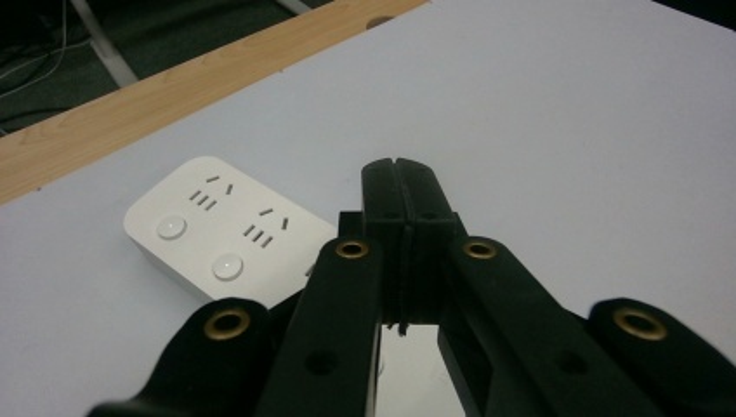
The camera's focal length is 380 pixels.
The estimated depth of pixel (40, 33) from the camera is 1495mm.
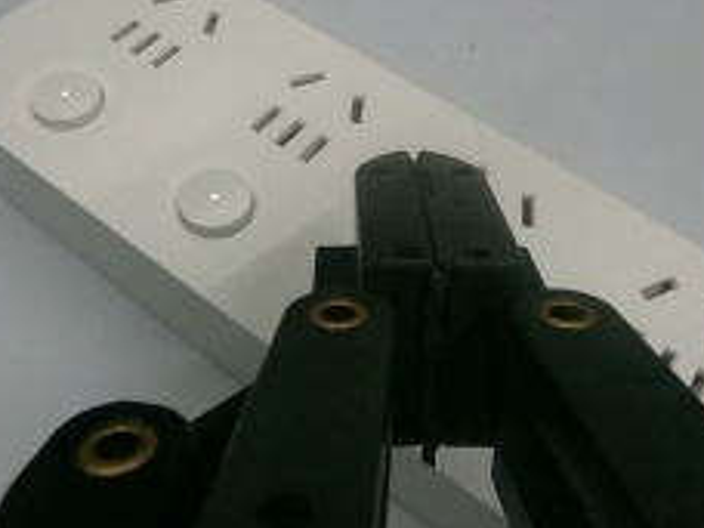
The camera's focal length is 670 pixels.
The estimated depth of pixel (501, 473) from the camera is 84mm.
